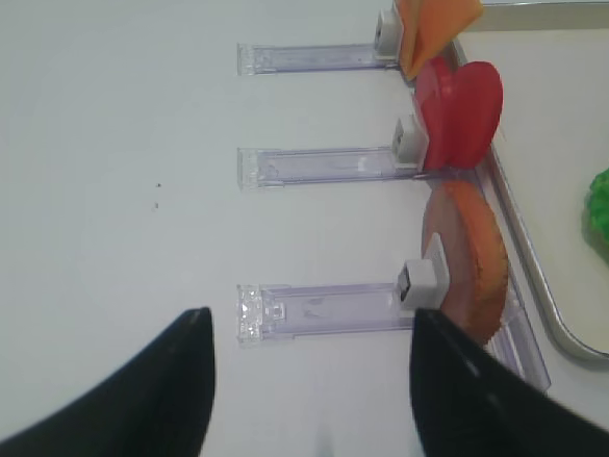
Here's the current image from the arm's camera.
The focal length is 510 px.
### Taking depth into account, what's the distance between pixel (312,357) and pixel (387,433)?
About 6.4 cm.

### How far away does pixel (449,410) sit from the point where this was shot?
I'd estimate 9.4 cm.

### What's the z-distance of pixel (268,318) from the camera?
That's 34.7 cm.

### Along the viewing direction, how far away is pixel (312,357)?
Somewhere near 33.2 cm.

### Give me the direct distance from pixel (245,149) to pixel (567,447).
Best guess: 39.0 cm.

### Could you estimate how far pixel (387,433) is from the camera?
30.1 cm.

